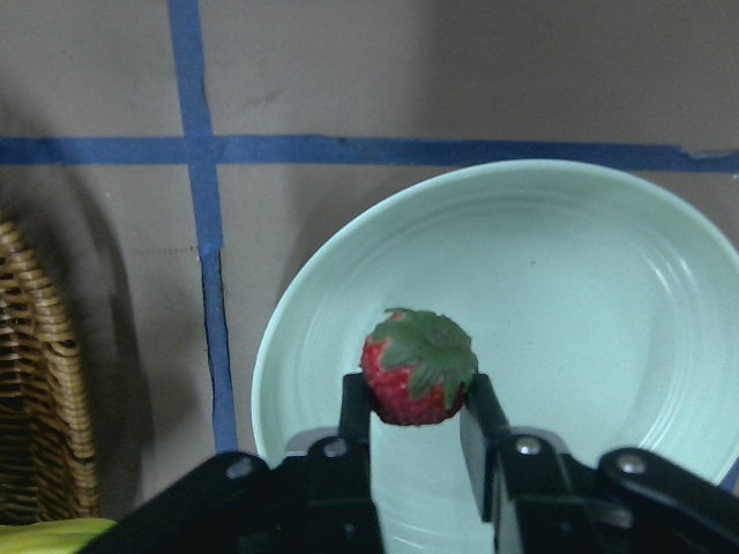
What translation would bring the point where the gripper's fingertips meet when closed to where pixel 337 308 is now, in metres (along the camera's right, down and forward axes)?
(-0.027, -0.026, 0.042)

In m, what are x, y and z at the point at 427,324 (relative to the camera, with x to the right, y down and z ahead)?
(0.014, 0.014, 0.152)

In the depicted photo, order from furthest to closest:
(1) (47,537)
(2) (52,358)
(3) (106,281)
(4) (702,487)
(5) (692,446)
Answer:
(5) (692,446) > (3) (106,281) > (2) (52,358) > (1) (47,537) > (4) (702,487)

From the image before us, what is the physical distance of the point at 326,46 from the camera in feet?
0.588

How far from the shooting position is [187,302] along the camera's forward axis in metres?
0.212

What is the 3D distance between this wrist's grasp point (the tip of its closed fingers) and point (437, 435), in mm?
81

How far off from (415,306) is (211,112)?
101 mm

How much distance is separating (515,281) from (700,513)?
0.404ft

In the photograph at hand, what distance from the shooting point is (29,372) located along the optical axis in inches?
7.99

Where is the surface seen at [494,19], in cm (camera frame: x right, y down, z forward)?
(3.8, -8.4, 17.7)

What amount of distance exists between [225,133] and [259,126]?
12mm

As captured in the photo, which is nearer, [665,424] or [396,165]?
[396,165]

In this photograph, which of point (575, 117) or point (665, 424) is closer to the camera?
point (575, 117)

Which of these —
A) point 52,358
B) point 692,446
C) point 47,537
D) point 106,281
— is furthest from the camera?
point 692,446

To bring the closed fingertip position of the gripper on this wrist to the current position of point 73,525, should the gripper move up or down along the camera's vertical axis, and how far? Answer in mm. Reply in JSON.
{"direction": "down", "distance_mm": 40}

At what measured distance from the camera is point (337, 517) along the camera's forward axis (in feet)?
0.272

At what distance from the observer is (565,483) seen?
98 mm

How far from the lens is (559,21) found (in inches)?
7.03

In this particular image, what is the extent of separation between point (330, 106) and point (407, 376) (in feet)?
0.327

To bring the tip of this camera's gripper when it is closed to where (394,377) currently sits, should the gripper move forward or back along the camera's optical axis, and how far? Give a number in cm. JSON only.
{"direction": "back", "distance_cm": 2.0}

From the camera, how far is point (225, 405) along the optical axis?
23.1cm

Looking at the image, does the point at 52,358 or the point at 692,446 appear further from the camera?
the point at 692,446

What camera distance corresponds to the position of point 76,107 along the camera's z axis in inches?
7.24

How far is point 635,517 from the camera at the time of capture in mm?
98

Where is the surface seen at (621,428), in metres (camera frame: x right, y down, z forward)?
(0.106, 0.067, 0.236)

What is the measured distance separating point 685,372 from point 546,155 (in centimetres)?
10.9

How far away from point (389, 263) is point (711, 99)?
0.127 metres
